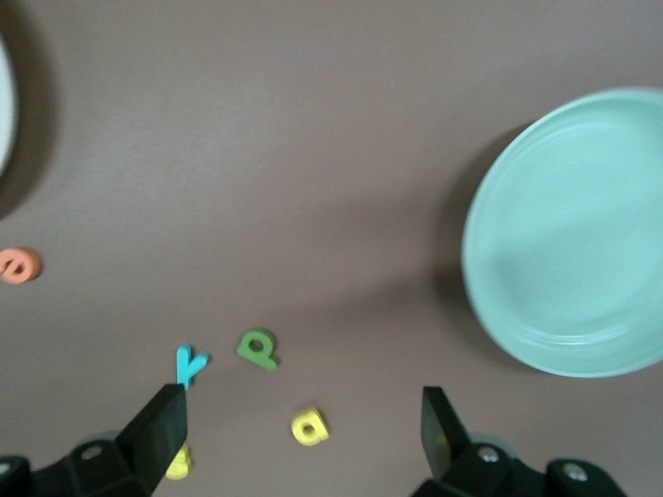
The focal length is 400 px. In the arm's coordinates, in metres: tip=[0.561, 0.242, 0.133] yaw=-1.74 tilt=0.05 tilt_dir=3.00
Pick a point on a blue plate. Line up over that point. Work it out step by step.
Blue plate: at (563, 238)
Going straight down, the gripper lands at: (317, 298)
Offset right in the image ≈ 0.180 m
Offset up in the image ≈ 0.043 m
Image right, in the arm's axes = (cos(yaw), sin(yaw)) = (cos(-1.74), sin(-1.74)) = (-0.168, -0.986)
Image up, in the arm's axes = (-sin(yaw), cos(yaw)) = (0.986, -0.168)
Move = offset right × image right + offset up × image up = 0.180 × (-0.168, -0.986) + 0.043 × (0.986, -0.168) = (0.012, -0.185) m
Target = tip + move = (0.561, 0.242) + (0.012, -0.185) = (0.573, 0.057) m
Distance to move = √(0.012² + (-0.185)²) = 0.185 m
Already lined up (within 0.02 m)? 0.185 ≥ 0.02, so no
